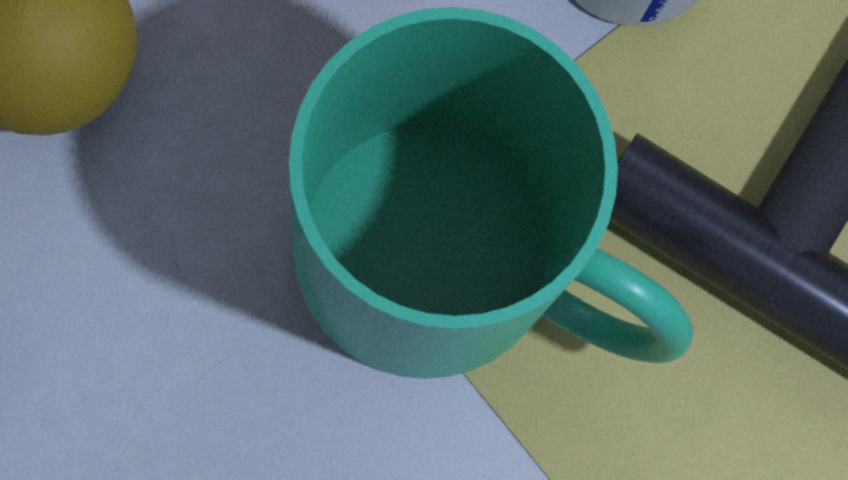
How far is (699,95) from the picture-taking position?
1.822ft

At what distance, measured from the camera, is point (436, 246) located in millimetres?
537

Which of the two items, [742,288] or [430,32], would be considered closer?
[430,32]

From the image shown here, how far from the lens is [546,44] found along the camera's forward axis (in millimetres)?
439

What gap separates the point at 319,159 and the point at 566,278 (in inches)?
4.05

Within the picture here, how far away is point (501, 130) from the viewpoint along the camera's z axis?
52.3cm

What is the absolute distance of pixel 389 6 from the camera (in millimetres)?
556

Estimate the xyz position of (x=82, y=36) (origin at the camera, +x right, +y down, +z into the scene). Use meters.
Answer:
(-0.094, -0.056, 0.495)

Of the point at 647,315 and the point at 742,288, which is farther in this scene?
the point at 742,288

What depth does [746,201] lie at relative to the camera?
0.53 meters

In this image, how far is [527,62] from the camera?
45.5 cm

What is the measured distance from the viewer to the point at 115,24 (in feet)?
1.65

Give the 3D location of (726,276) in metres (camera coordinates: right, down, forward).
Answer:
(0.088, 0.011, 0.524)

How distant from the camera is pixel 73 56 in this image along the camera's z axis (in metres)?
0.49

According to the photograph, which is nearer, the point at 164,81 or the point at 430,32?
the point at 430,32

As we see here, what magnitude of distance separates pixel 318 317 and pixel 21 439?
0.09m

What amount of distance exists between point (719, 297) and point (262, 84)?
0.15 m

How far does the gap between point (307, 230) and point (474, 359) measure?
0.305 feet

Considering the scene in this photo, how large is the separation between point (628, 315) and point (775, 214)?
5.3 cm

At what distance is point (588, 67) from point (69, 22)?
0.16 metres

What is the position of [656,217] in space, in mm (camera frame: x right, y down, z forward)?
(68, -7, 523)
